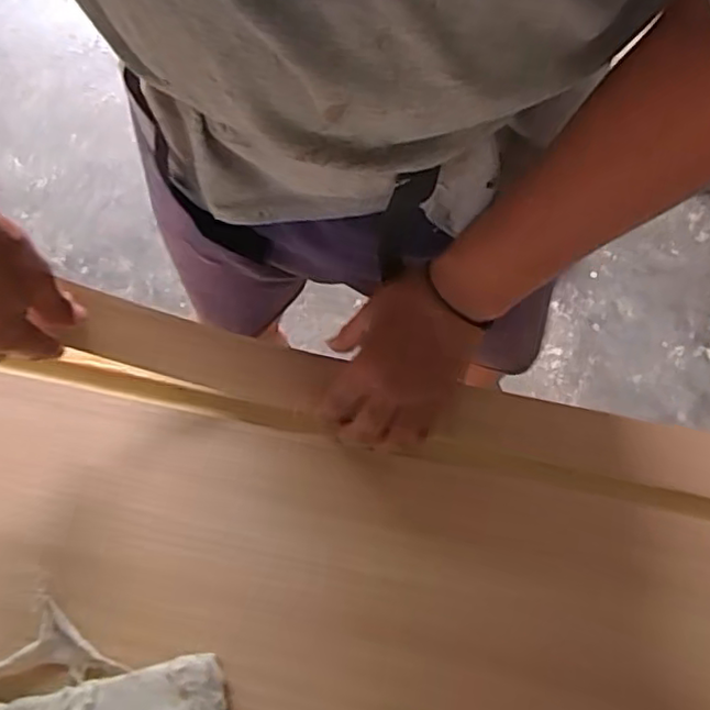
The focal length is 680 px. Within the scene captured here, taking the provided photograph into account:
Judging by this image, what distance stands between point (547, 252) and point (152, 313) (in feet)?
0.913

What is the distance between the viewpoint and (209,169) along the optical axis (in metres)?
0.417

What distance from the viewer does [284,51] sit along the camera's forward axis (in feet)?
0.830

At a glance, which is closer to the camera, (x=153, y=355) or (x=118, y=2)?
(x=118, y=2)

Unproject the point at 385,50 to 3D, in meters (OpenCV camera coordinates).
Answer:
(0.011, -0.122, 0.262)

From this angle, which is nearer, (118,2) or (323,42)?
(323,42)

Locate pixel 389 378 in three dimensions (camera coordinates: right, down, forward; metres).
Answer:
(0.022, 0.013, 0.467)

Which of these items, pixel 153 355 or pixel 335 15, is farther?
pixel 153 355

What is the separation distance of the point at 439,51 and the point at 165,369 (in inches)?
12.28

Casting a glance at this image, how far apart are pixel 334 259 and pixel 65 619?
0.315 meters

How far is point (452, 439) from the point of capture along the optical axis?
487mm

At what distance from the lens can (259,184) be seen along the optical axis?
431mm

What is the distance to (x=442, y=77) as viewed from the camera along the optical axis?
277mm

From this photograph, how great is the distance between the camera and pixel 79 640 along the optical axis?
1.496ft

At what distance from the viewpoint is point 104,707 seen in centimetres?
42.3

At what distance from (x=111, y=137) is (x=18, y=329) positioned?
3.696 ft

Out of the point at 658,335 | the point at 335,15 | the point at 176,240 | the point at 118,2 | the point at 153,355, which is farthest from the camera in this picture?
the point at 658,335

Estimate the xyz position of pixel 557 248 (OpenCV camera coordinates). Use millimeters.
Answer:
(110, -60, 374)

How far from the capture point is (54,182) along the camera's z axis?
137.6 centimetres

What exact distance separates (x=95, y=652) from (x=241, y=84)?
375 millimetres

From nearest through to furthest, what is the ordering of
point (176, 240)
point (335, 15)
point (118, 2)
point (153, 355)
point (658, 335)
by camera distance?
point (335, 15) < point (118, 2) < point (153, 355) < point (176, 240) < point (658, 335)

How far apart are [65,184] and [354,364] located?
114.3 centimetres

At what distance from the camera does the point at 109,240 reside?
1.315m
